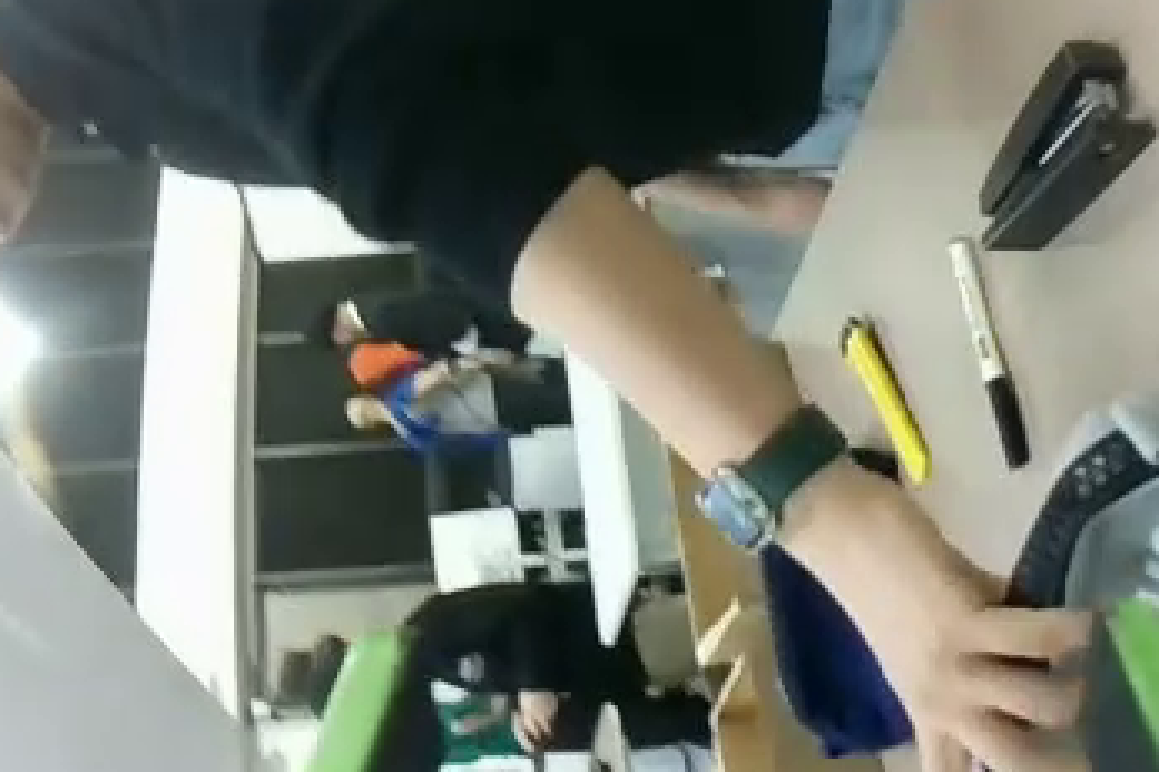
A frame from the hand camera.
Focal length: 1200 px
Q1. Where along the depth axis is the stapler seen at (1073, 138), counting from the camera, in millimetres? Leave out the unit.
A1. 510

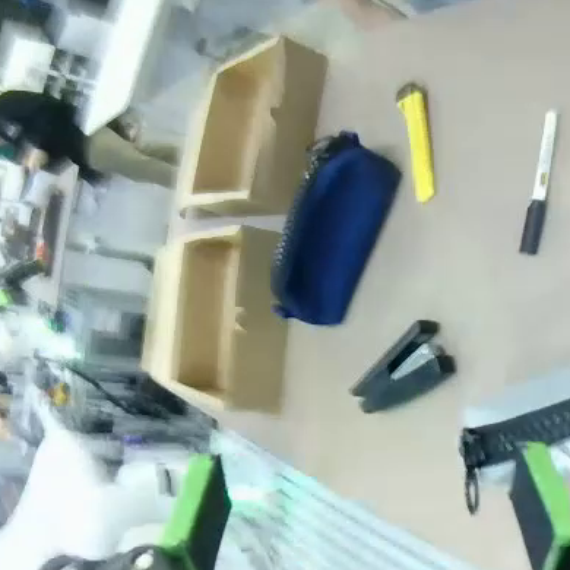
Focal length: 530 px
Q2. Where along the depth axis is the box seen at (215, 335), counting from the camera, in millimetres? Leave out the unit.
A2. 833

